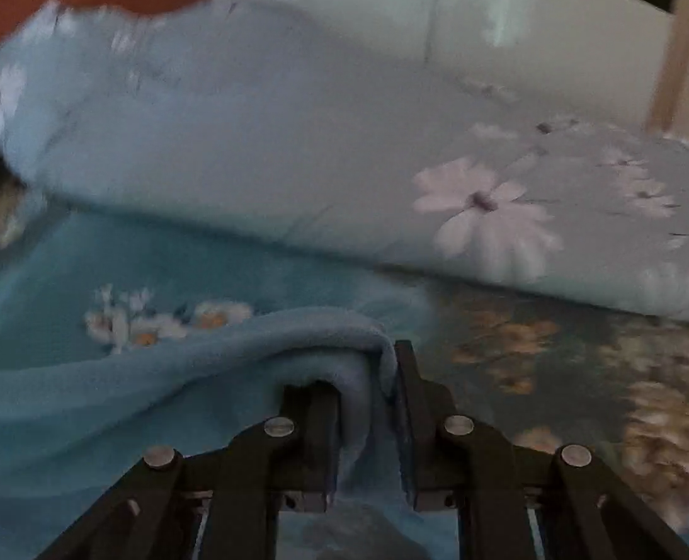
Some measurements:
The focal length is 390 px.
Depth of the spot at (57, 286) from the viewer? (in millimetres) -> 425 mm
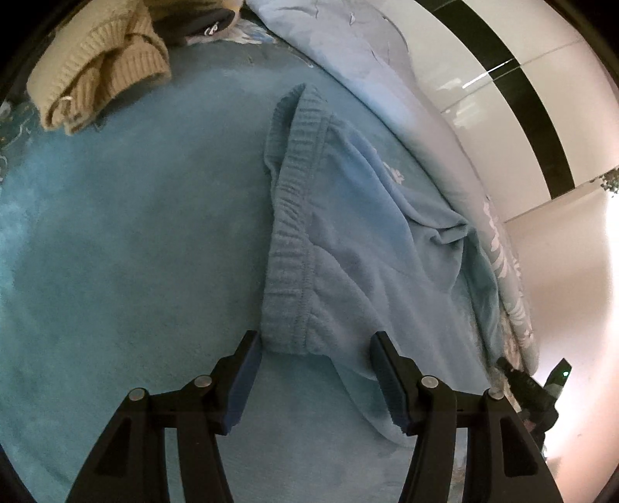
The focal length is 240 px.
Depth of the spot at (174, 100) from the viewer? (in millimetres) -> 136 mm
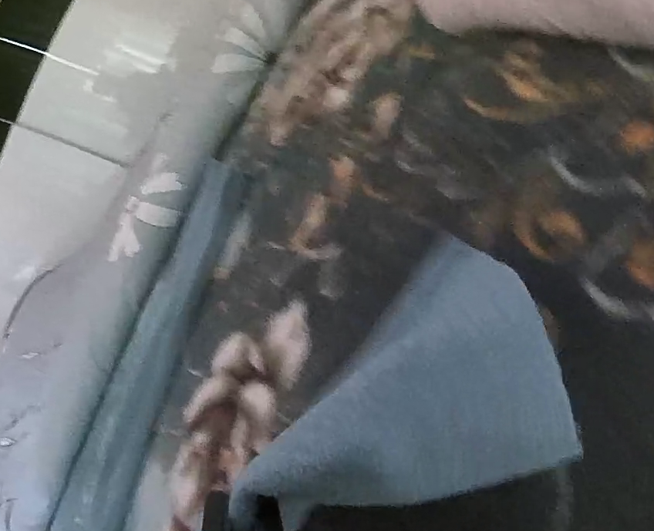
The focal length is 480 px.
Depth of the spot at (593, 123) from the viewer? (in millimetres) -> 133 mm
